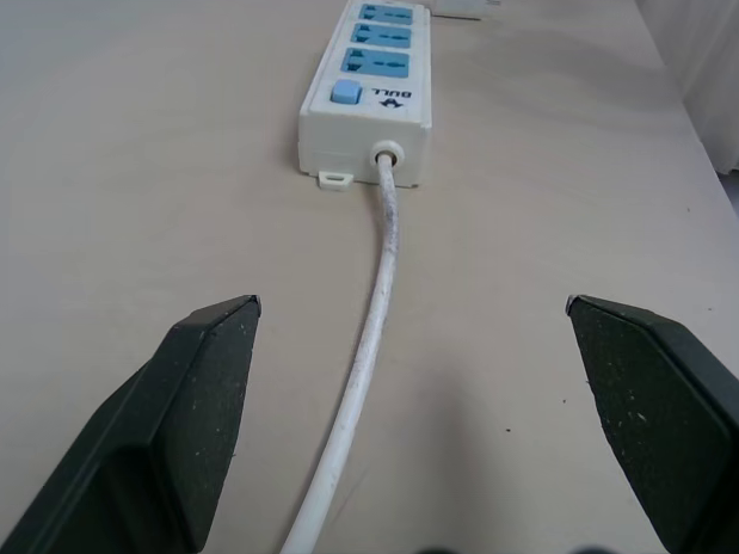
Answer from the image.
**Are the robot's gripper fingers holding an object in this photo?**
No, the two fingers are apart with nothing gripped between them.

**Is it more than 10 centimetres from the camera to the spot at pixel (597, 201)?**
yes

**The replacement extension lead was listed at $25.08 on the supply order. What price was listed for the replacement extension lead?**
The replacement extension lead was listed at $25.08.

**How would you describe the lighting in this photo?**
Soft and fairly even, with faint shadows

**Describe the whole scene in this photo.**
A white power strip with blue sockets and a blue switch lies on a pale, lightly marked surface. Its white cable runs toward the camera, passing between two dark gripper fingers. Part of another white object shows at the top edge, and pale folded material is at the upper right.

